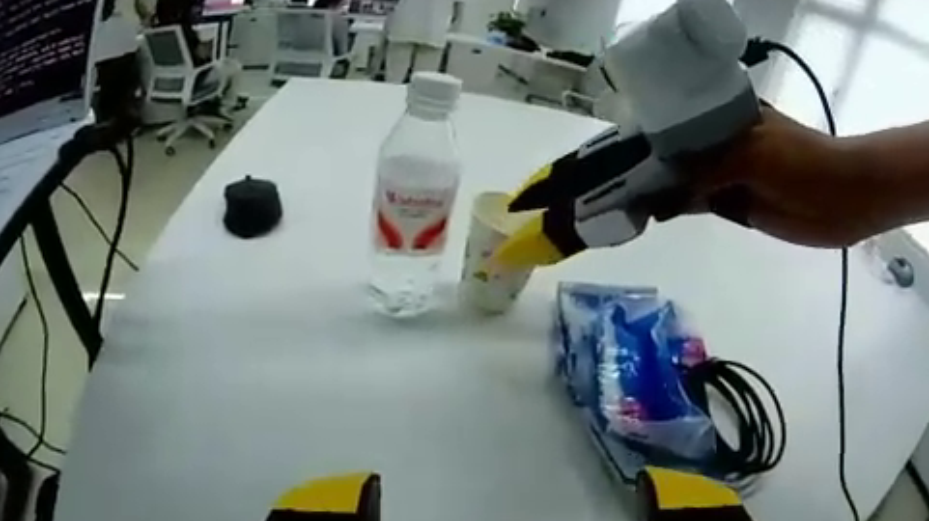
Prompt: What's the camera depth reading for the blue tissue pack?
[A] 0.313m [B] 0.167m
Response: A

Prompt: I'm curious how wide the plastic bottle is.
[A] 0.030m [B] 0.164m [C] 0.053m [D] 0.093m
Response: C

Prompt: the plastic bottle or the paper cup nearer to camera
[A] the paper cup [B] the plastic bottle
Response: B

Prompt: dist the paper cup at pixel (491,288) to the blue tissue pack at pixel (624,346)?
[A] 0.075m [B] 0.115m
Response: B

